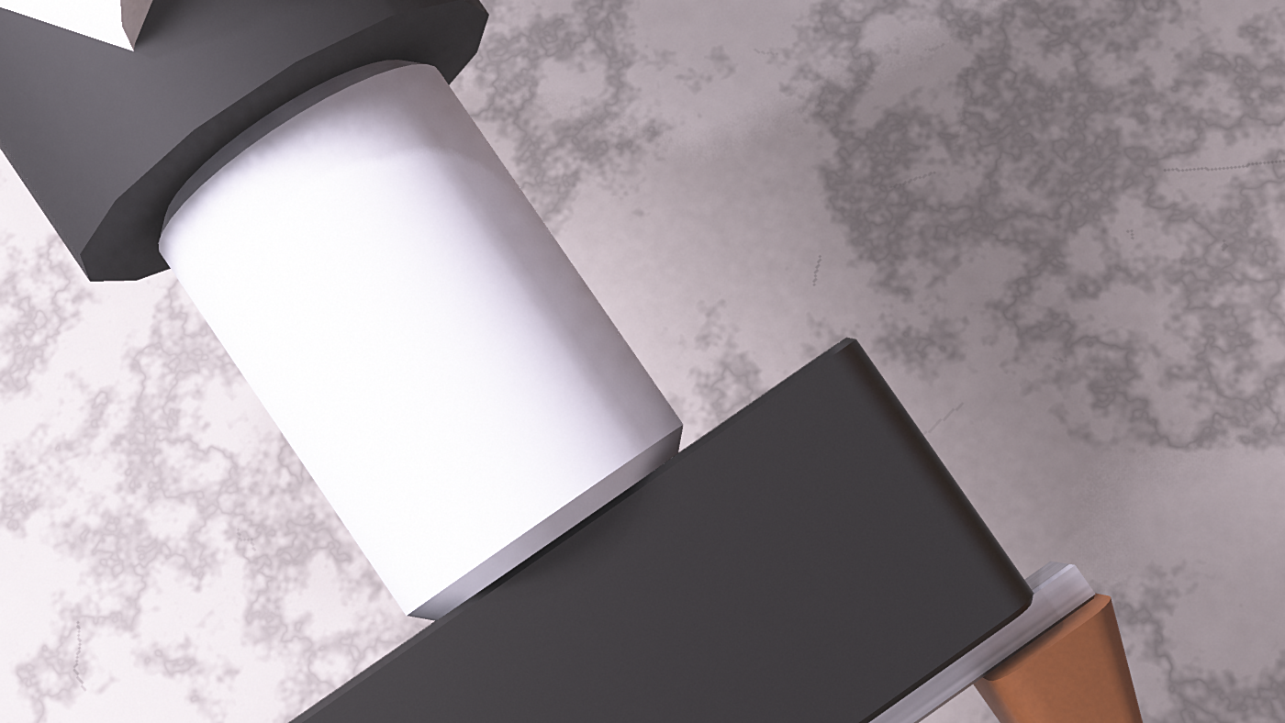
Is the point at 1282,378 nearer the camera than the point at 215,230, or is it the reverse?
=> point at 215,230
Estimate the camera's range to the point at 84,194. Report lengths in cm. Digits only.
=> 24.3
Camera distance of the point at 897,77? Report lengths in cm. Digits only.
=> 43.1
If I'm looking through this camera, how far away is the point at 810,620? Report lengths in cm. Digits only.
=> 24.7
